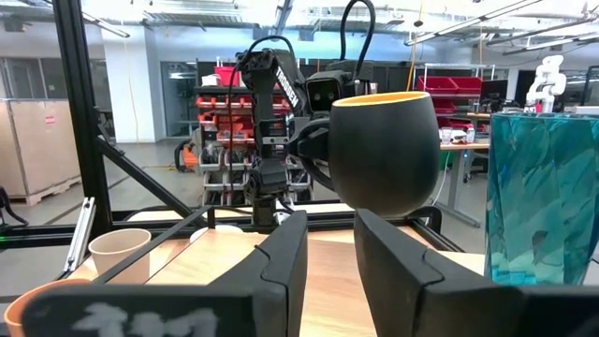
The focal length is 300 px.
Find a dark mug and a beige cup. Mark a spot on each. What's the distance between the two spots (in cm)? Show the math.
Dark mug: pixel (384, 155), depth ≈ 24.6 cm
Beige cup: pixel (113, 246), depth ≈ 45.4 cm
Difference in the image plane ≈ 37.3 cm
Depth difference = 45.4 - 24.6 = 20.8 cm
Straight-line distance = √(difference in the image plane² + depth difference²) = √(37.3² + 20.8²) = 42.7 cm
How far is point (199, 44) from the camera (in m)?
4.943
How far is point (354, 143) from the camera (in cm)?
25.3
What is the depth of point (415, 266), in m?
0.065
